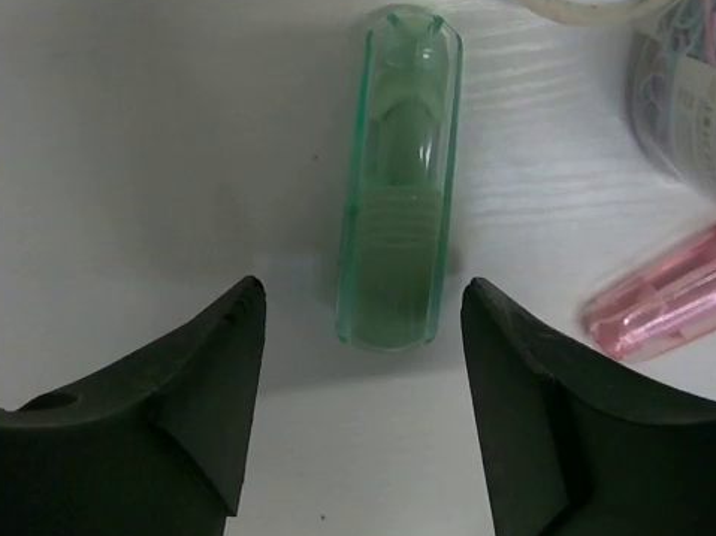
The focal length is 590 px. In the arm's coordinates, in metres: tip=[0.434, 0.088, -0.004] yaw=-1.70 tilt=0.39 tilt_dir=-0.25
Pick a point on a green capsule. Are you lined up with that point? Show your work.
Green capsule: pixel (401, 178)
Where the gripper would land: (362, 286)
Gap right in the image ~ 0.009 m
Gap up in the image ~ 0.028 m
Image right, in the arm's axes = (cos(yaw), sin(yaw)) = (cos(-1.70), sin(-1.70)) = (-0.129, -0.992)
Image up, in the arm's axes = (-sin(yaw), cos(yaw)) = (0.992, -0.129)
Move = gap right * image right + gap up * image up = 0.009 * (-0.129, -0.992) + 0.028 * (0.992, -0.129) = (0.027, -0.013) m
New position = tip + move = (0.434, 0.088) + (0.027, -0.013) = (0.461, 0.075) m
Distance to move = sqrt(0.027**2 + (-0.013)**2) = 0.030 m
Lined up (within 0.02 m)? 0.030 >= 0.02, so no
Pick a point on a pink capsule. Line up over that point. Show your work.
Pink capsule: pixel (685, 291)
Where the gripper would land: (362, 286)
Gap right in the image ~ 0.091 m
Gap up in the image ~ -0.010 m
Image right, in the arm's axes = (cos(yaw), sin(yaw)) = (cos(-1.70), sin(-1.70)) = (-0.129, -0.992)
Image up, in the arm's axes = (-sin(yaw), cos(yaw)) = (0.992, -0.129)
Move = gap right * image right + gap up * image up = 0.091 * (-0.129, -0.992) + (-0.010) * (0.992, -0.129) = (-0.022, -0.089) m
New position = tip + move = (0.434, 0.088) + (-0.022, -0.089) = (0.412, -0.001) m
Distance to move = sqrt((-0.022)**2 + (-0.089)**2) = 0.092 m
Lined up before the move (within 0.02 m)? 0.092 >= 0.02, so no
